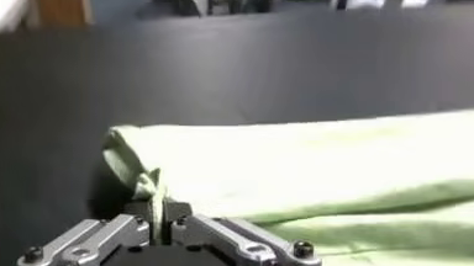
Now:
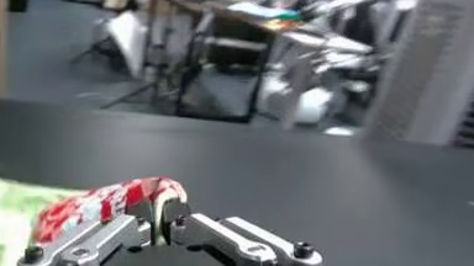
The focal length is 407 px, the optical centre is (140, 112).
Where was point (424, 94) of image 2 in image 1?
out of view
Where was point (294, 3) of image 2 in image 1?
out of view
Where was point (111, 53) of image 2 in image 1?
out of view
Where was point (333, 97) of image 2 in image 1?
out of view
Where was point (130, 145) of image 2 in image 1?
[262, 43]
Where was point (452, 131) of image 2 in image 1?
out of view
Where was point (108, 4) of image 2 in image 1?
out of view
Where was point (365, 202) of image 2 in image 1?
out of view
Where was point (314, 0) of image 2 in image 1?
out of view
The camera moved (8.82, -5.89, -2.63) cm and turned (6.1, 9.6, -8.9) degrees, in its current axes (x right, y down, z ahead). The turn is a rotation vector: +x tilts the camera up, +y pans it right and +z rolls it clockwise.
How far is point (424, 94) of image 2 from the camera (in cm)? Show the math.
In image 1: out of view, so can't triangulate
Estimated depth ≈ 131.1 cm
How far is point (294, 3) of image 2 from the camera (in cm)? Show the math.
In image 1: out of view, so can't triangulate
Estimated depth ≈ 298.0 cm
